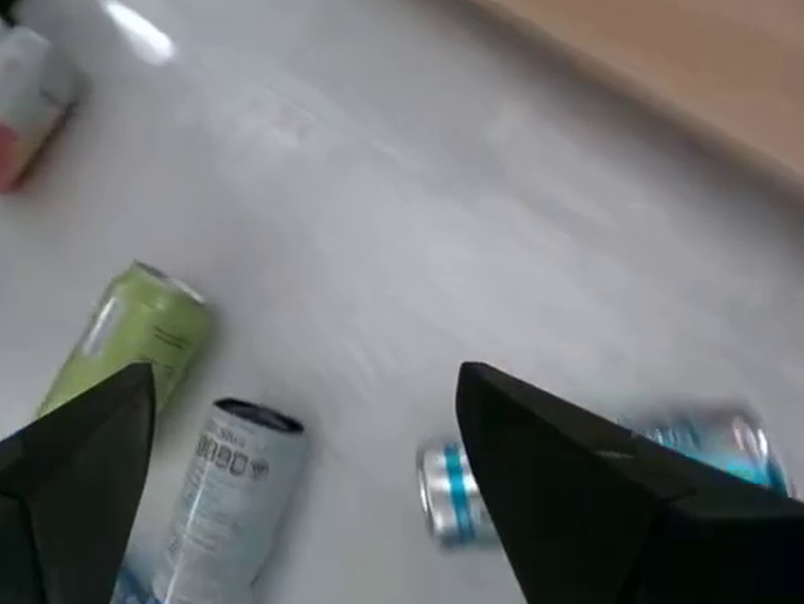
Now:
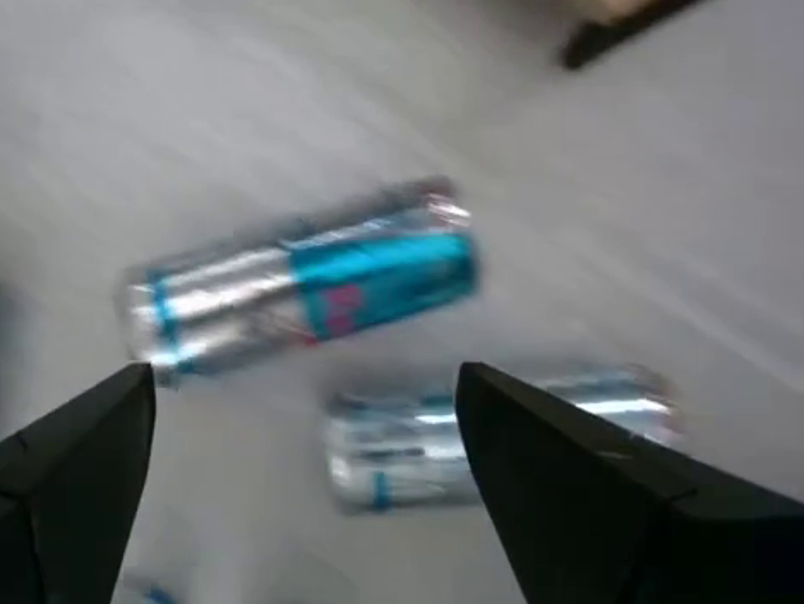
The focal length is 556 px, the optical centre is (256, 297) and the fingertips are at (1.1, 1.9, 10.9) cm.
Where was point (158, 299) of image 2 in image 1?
[455, 470]
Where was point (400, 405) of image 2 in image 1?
out of view
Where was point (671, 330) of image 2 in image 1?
out of view
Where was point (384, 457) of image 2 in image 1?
out of view
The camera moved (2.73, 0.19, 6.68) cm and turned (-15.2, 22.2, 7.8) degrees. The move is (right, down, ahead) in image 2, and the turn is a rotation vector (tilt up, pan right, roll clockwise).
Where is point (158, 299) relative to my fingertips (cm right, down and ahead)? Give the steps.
Match in image 1: (455, 470)
Lens distortion: small
Corrected for the turn = (455, 470) rotated by (15.2, -22.2, -7.8) degrees = (238, 299)
Parallax in x = 238 - 158 = 80 px
Pixels from centre = 238 - 256 = -18 px
Depth = (focal length × move right - pixels from centre × move ahead) / parallax = (556 × 2.73 - (-18) × 6.68) / 80 = (1517.88 - (-120.24)) / 80 = 1638.12 / 80 = 20.5 cm
Right of the camera = (x - centre x) × depth / focal length = (158 - 256) × 20.5 / 556 = -3.6 cm
Down from the camera = (y - centre y) × depth / focal length = (299 - 297) × 20.5 / 556 = 0.1 cm
From the fingertips = (right, down, depth) - fingertips = (-3.6, 0.1, 20.5) - (1.1, 1.9, 10.9) = (-4.7, -1.8, 9.6) cm
Between the fingers? no
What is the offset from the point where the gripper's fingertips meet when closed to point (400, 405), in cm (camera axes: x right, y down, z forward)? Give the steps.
Match in image 1: out of view, so can't triangulate
Estimated depth ≈ 22.2 cm
Right of the camera = (x - centre x) × depth / focal length = (400 - 256) × 22.2 / 556 = 5.7 cm
Down from the camera = (y - centre y) × depth / focal length = (405 - 297) × 22.2 / 556 = 4.3 cm
From the fingertips = (right, down, depth) - fingertips = (5.7, 4.3, 22.2) - (1.1, 1.9, 10.9) = (4.6, 2.4, 11.3) cm
Between the fingers? no
